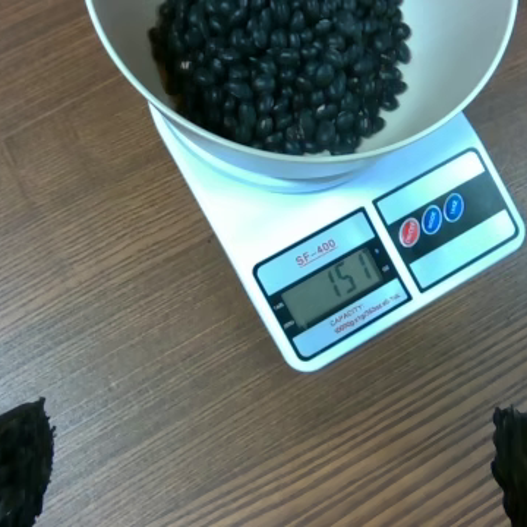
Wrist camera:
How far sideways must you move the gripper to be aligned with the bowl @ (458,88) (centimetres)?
Right by 7.1 centimetres
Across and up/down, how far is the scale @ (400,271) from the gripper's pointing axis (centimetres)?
Right by 6.1 centimetres; down by 4.2 centimetres
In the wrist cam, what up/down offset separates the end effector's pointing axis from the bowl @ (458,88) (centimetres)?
Up by 5.2 centimetres
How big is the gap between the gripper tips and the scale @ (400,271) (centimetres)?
~17.0 centimetres
